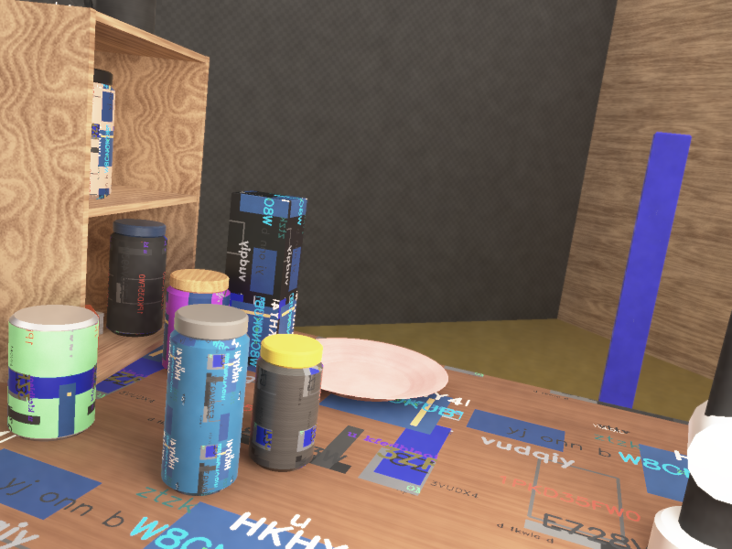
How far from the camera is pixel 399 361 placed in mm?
869

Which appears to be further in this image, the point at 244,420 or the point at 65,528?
the point at 244,420

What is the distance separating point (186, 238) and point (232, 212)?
0.497 ft

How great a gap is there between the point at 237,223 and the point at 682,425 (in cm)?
62.0

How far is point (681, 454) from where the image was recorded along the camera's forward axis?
0.707 m

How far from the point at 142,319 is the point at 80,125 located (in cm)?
30.7

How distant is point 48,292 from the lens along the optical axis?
25.40 inches

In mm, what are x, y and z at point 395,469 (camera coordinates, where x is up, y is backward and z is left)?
(-186, -592, -28)

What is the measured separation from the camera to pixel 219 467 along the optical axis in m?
0.505

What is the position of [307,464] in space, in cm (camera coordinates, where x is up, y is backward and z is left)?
(-17.7, -58.2, 5.4)

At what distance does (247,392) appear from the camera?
2.382 feet

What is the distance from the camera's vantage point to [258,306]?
0.798 meters

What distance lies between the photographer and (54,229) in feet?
2.073

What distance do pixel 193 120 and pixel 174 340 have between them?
0.476 m

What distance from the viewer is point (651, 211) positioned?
1652 mm

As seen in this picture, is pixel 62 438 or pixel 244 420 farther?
pixel 244 420

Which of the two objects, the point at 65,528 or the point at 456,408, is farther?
the point at 456,408
